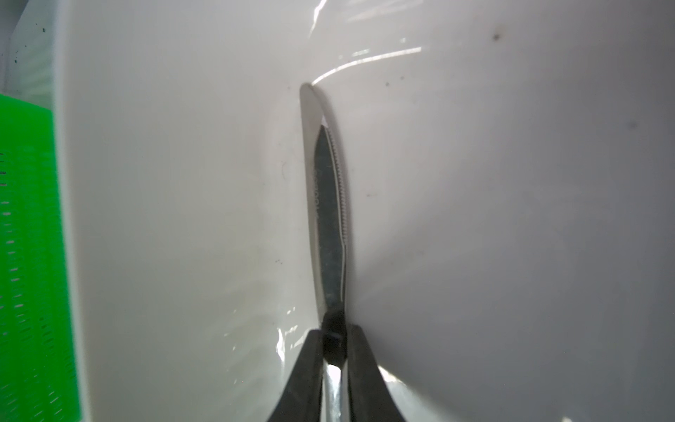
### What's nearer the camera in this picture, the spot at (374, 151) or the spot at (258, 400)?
spot at (374, 151)

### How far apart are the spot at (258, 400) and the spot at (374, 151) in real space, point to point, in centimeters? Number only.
13.1

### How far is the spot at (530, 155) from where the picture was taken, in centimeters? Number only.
6.1

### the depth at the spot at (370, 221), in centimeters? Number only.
8.5

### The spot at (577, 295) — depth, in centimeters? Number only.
6.0

